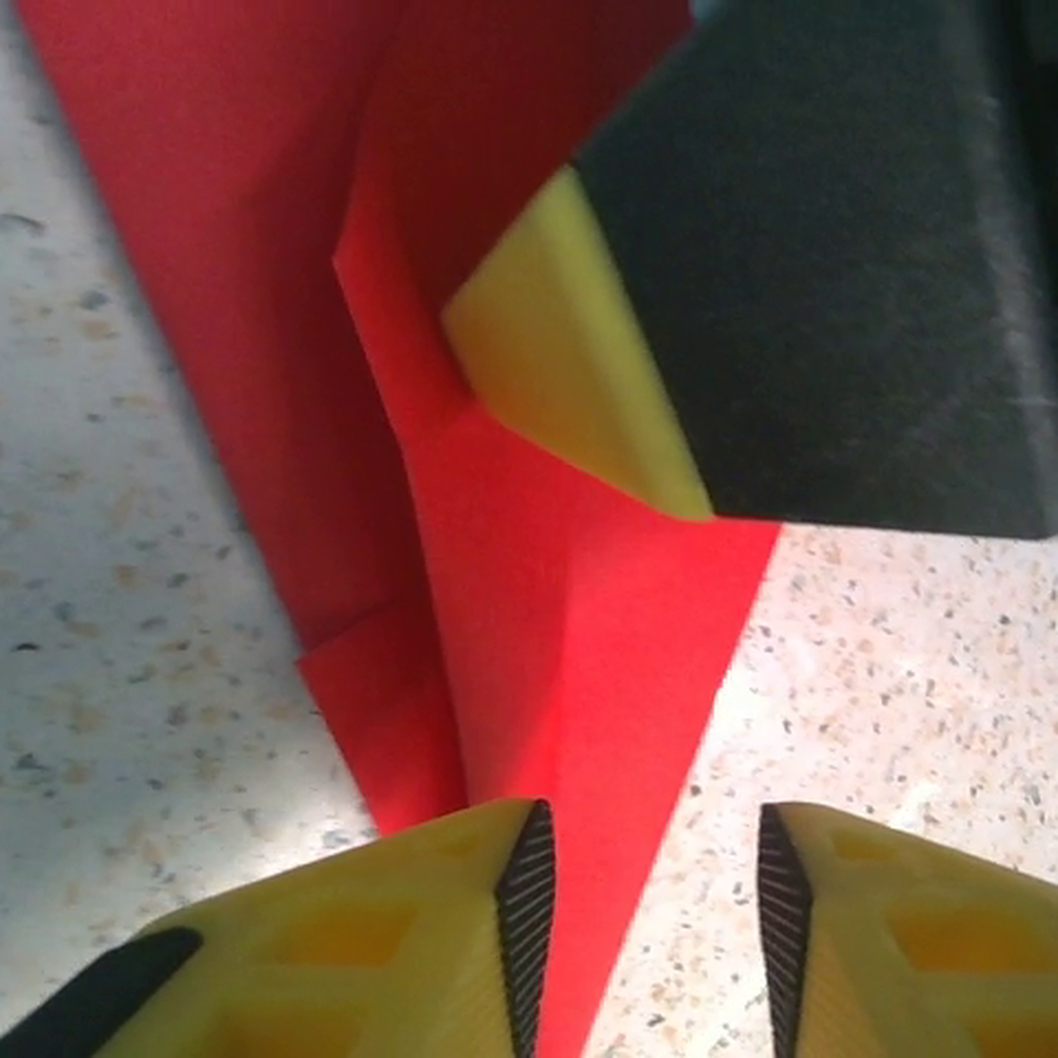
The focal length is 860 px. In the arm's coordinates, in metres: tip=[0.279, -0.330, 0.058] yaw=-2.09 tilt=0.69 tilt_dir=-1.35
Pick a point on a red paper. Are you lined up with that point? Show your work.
Red paper: at (514, 629)
Spot straight below the gripper: (507, 745)
Offset right in the picture: about 0.002 m
Offset up in the picture: about 0.017 m
Picture right, in the arm's axes = (cos(yaw), sin(yaw)) = (cos(-2.09), sin(-2.09)) = (-0.496, -0.868)
Picture up, in the arm's axes = (-sin(yaw), cos(yaw)) = (0.868, -0.496)
Move = offset right * picture right + offset up * picture up = 0.002 * (-0.496, -0.868) + 0.017 * (0.868, -0.496) = (0.014, -0.010) m
New position = tip + move = (0.279, -0.330) + (0.014, -0.010) = (0.293, -0.340) m
Length of the move = sqrt(0.014^2 + (-0.010)^2) = 0.017 m
Lined up (within 0.02 m)? 0.017 < 0.02, so yes
